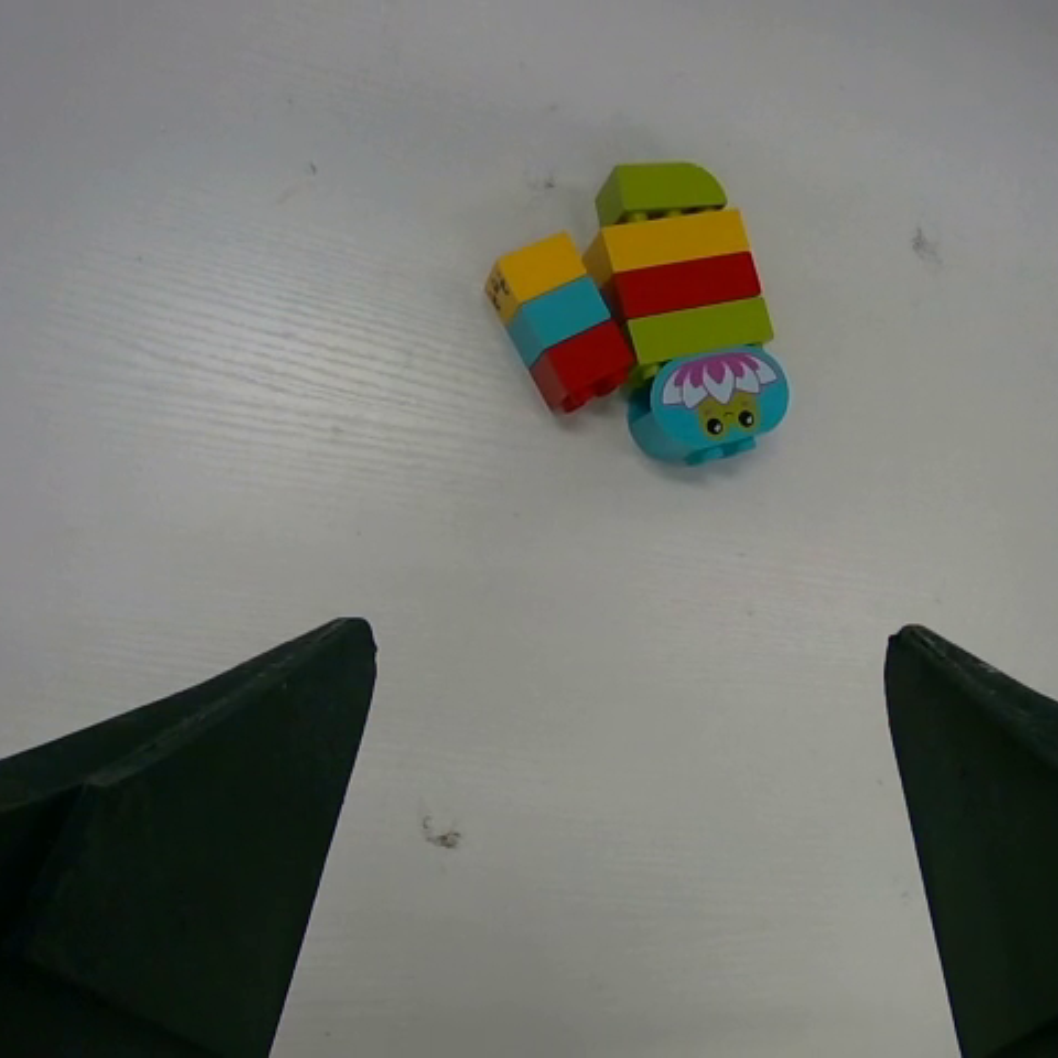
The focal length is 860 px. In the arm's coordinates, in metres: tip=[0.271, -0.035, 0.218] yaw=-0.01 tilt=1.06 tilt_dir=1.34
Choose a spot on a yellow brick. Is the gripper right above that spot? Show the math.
Yellow brick: at (543, 265)
Going straight down, the gripper lands at: (457, 650)
Error right in the picture ≈ 0.023 m
Error up in the picture ≈ 0.147 m
Picture right, in the arm's axes = (cos(yaw), sin(yaw)) = (cos(-0.01), sin(-0.01)) = (1.000, -0.010)
Picture up, in the arm's axes = (-sin(yaw), cos(yaw)) = (0.010, 1.000)
Move = error right × picture right + error up × picture up = 0.023 × (1.000, -0.010) + 0.147 × (0.010, 1.000) = (0.024, 0.147) m
Target = tip + move = (0.271, -0.035) + (0.024, 0.147) = (0.295, 0.112) m
Length of the move = √(0.024² + 0.147²) = 0.149 m
Lined up (within 0.02 m)? 0.149 ≥ 0.02, so no
